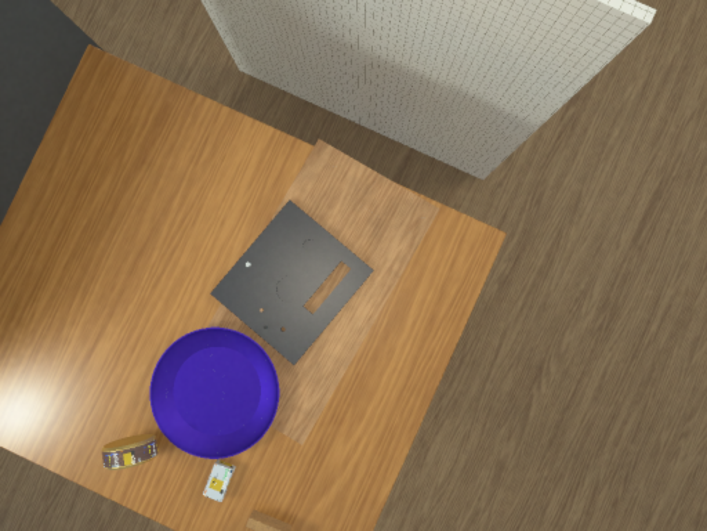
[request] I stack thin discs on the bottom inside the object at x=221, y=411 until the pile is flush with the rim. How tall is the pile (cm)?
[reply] 1.8
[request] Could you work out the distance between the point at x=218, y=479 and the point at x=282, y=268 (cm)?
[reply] 36.8
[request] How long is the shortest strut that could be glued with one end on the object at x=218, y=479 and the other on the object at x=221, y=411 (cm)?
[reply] 0.8
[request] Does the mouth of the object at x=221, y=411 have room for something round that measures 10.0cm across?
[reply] Yes
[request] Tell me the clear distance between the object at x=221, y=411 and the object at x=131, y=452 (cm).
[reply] 1.2
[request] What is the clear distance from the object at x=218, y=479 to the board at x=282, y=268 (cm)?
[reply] 19.9
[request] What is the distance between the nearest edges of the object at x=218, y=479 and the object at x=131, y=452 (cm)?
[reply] 9.3
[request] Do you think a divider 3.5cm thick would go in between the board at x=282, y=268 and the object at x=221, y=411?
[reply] No
